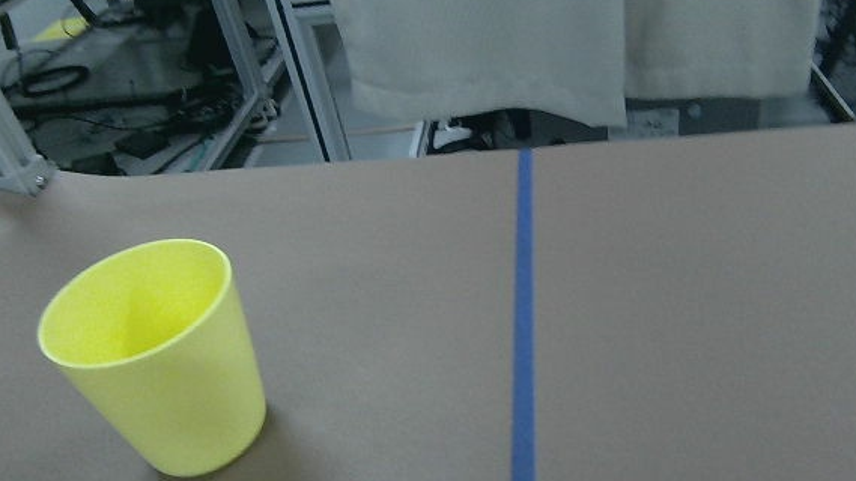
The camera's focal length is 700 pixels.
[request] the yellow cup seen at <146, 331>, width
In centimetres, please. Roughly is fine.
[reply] About 7 cm.
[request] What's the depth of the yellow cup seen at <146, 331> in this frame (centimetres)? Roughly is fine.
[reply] About 32 cm.
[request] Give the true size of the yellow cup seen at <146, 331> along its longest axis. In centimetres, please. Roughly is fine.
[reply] About 10 cm.
